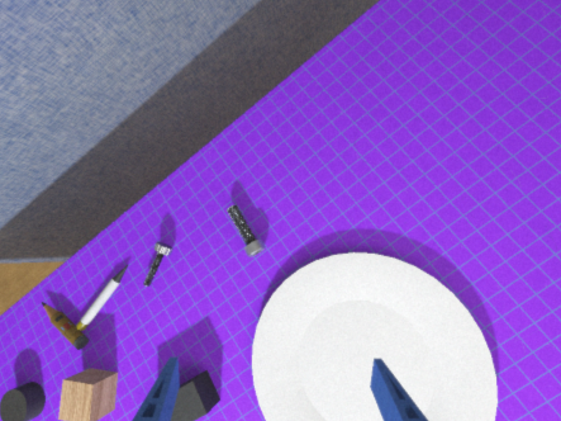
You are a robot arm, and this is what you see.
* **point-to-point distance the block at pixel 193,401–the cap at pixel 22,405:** 26 centimeters
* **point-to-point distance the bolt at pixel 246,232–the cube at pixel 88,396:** 28 centimeters
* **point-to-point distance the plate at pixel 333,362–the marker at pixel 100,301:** 32 centimeters
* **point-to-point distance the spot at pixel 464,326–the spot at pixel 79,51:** 63 centimeters
